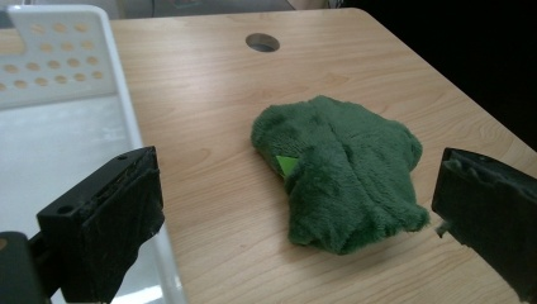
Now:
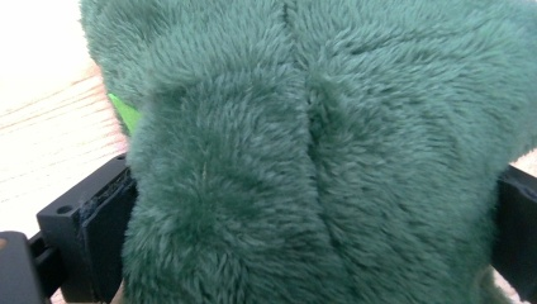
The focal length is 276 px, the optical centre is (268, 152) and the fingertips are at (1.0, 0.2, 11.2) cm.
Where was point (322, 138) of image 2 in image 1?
[350, 156]
